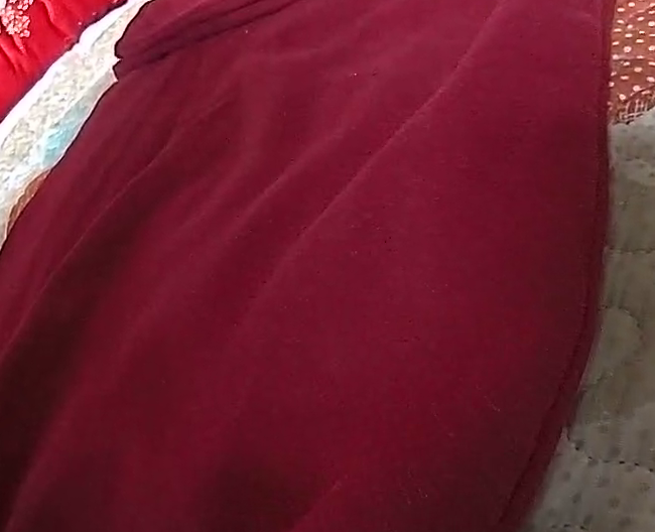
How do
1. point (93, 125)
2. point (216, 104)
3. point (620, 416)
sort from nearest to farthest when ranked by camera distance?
point (620, 416) → point (216, 104) → point (93, 125)

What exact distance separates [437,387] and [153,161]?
200 millimetres

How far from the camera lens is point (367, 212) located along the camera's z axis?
173mm

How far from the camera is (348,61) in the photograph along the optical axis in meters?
0.252

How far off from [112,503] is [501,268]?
0.124m

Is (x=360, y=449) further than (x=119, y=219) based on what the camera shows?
No

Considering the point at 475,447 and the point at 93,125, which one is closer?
the point at 475,447

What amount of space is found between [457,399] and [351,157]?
0.104 meters

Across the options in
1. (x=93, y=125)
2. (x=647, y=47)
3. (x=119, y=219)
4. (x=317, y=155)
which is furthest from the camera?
(x=93, y=125)

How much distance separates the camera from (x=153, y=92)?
36.5 cm

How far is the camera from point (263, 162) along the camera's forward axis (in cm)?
23.3

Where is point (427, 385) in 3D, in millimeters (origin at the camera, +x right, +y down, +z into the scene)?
(21, 25, 129)

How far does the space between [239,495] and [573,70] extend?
150 millimetres

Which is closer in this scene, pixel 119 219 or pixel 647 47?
pixel 647 47

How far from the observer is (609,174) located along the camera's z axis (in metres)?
0.146

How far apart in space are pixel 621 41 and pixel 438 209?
0.299 ft

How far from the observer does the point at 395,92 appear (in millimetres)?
217

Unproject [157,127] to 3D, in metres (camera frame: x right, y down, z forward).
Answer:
(-0.089, -0.077, 0.321)

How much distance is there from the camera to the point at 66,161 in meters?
0.383

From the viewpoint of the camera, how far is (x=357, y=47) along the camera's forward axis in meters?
0.258

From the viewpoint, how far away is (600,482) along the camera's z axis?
107mm

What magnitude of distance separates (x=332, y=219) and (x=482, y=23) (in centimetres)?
10.8

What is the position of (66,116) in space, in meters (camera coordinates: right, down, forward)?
(-0.229, -0.145, 0.518)
